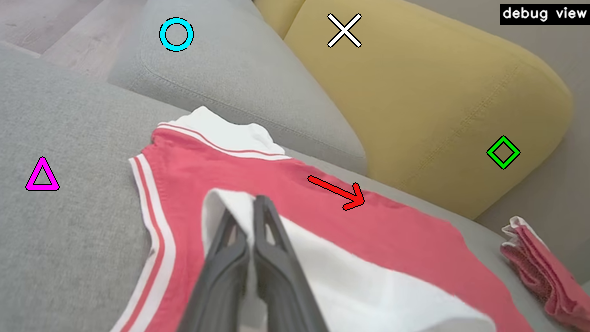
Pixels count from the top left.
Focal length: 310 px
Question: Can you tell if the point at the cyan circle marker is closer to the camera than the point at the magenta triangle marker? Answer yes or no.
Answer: No

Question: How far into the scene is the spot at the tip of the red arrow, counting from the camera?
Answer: 389 mm

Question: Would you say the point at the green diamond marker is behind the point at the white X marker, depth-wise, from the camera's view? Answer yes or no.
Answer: No

